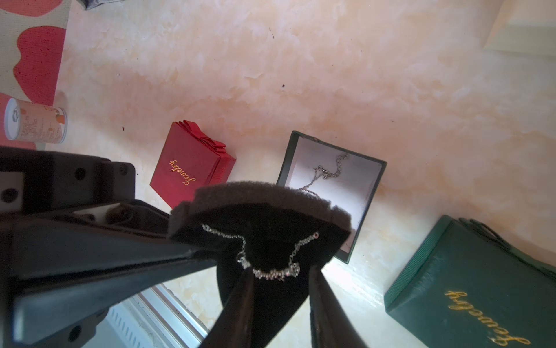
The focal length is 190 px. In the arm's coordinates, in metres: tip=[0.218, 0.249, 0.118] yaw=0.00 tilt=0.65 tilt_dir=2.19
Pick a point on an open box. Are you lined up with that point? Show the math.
Open box: pixel (372, 192)
Going straight down, the gripper lands at: (280, 279)
Gap right in the picture ≈ 0.044 m
Gap up in the picture ≈ 0.034 m
Picture right, in the arm's axes = (cos(yaw), sin(yaw)) = (cos(0.00), sin(0.00)) = (1.000, 0.000)
Picture up, in the arm's axes = (-sin(yaw), cos(yaw)) = (0.000, 1.000)
Move = gap right * picture right + gap up * picture up = 0.044 * (1.000, 0.000) + 0.034 * (0.000, 1.000) = (0.044, 0.034) m
Target = tip + move = (0.218, 0.249) + (0.044, 0.034) = (0.262, 0.283) m
Distance to move = sqrt(0.044^2 + 0.034^2) = 0.056 m
Lined up (within 0.02 m)? 0.056 >= 0.02, so no
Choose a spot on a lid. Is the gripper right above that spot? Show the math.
Lid: pixel (469, 280)
Going straight down, the gripper lands at: (280, 279)
Gap right in the picture ≈ 0.103 m
Gap up in the picture ≈ -0.018 m
Picture right, in the arm's axes = (cos(yaw), sin(yaw)) = (cos(0.00), sin(0.00)) = (1.000, 0.000)
Picture up, in the arm's axes = (-sin(yaw), cos(yaw)) = (0.000, 1.000)
Move = gap right * picture right + gap up * picture up = 0.103 * (1.000, 0.000) + (-0.018) * (0.000, 1.000) = (0.103, -0.018) m
Target = tip + move = (0.218, 0.249) + (0.103, -0.018) = (0.321, 0.231) m
Distance to move = sqrt(0.103^2 + (-0.018)^2) = 0.105 m
Lined up (within 0.02 m)? 0.105 >= 0.02, so no
